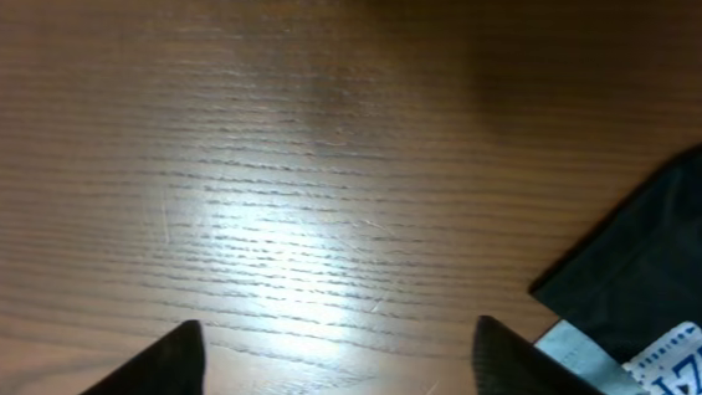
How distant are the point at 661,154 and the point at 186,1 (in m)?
0.172

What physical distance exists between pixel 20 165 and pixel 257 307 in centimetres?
10.8

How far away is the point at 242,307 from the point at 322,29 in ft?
0.383

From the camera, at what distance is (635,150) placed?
0.482 ft

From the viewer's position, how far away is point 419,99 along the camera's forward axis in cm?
14.1

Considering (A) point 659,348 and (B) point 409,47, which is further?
(A) point 659,348

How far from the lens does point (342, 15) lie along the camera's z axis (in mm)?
132

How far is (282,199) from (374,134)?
43 millimetres

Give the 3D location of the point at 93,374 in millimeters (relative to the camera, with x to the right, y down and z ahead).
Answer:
(-125, 86, 188)

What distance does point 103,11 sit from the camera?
13.0 cm

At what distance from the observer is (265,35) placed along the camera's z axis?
134 mm

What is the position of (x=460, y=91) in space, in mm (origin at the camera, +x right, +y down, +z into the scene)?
(37, -36, 140)

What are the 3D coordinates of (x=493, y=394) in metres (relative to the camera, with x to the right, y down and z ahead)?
(0.029, 0.040, 0.081)

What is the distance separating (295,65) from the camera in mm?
137

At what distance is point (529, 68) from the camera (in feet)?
0.451

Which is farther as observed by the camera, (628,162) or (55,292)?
(55,292)

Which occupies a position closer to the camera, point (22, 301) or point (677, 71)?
point (677, 71)

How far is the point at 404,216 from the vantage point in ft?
0.514

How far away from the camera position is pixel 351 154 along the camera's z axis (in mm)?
148

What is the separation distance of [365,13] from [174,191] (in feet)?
0.314

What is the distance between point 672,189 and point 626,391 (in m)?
0.084
